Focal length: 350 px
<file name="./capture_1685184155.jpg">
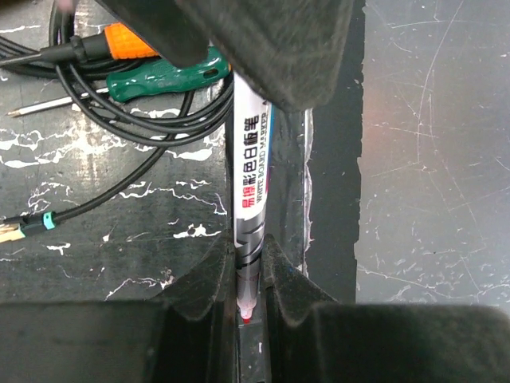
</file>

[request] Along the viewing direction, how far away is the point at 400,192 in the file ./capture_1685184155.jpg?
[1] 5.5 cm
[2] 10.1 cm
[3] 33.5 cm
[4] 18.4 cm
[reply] [3] 33.5 cm
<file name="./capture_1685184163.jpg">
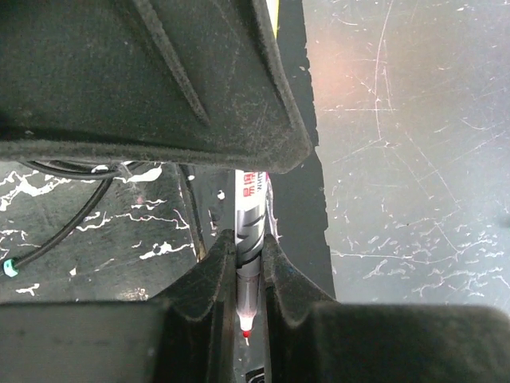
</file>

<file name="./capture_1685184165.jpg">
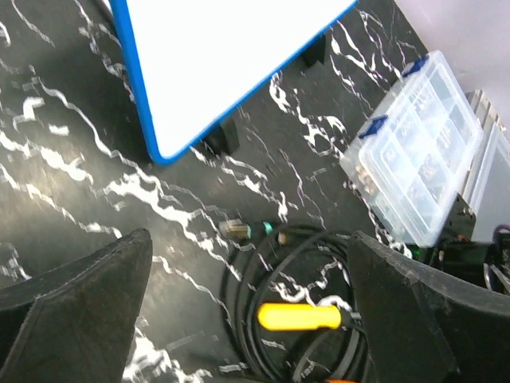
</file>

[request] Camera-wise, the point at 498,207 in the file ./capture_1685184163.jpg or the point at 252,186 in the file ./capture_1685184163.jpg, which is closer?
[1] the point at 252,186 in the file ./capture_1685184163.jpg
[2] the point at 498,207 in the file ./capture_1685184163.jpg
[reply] [1] the point at 252,186 in the file ./capture_1685184163.jpg
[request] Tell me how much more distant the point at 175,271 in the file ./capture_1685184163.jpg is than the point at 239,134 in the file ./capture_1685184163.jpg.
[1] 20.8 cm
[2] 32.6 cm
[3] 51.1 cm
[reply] [1] 20.8 cm
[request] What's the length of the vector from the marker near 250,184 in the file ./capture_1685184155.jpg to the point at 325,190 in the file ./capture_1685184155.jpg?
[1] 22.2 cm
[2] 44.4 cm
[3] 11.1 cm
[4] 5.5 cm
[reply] [1] 22.2 cm
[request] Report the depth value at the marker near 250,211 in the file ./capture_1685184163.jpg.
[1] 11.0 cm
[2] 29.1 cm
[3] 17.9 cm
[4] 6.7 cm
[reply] [1] 11.0 cm
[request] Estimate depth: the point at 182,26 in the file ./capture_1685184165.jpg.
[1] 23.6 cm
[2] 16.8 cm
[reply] [2] 16.8 cm
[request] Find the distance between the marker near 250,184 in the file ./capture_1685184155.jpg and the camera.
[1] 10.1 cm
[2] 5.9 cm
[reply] [1] 10.1 cm
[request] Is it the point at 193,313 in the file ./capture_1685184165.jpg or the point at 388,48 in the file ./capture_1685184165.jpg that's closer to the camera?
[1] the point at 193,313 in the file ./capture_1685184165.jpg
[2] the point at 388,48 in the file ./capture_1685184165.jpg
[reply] [1] the point at 193,313 in the file ./capture_1685184165.jpg
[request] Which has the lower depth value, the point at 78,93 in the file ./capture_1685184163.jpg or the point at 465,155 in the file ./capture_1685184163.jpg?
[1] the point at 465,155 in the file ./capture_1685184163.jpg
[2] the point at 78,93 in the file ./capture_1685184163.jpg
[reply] [2] the point at 78,93 in the file ./capture_1685184163.jpg
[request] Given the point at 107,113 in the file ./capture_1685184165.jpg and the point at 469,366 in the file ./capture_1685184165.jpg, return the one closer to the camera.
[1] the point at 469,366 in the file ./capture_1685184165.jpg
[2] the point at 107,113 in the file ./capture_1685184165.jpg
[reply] [1] the point at 469,366 in the file ./capture_1685184165.jpg
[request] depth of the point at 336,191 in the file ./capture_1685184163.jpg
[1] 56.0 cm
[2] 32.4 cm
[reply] [2] 32.4 cm
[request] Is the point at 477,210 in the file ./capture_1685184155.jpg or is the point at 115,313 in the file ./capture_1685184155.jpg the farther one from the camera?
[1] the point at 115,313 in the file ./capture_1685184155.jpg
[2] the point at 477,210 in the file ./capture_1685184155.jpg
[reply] [2] the point at 477,210 in the file ./capture_1685184155.jpg
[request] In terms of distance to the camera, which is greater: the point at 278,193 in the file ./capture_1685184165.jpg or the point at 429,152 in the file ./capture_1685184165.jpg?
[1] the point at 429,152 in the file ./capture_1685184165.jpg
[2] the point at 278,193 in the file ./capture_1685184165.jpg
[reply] [1] the point at 429,152 in the file ./capture_1685184165.jpg
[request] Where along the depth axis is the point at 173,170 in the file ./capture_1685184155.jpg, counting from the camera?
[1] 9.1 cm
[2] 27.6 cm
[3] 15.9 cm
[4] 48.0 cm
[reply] [2] 27.6 cm
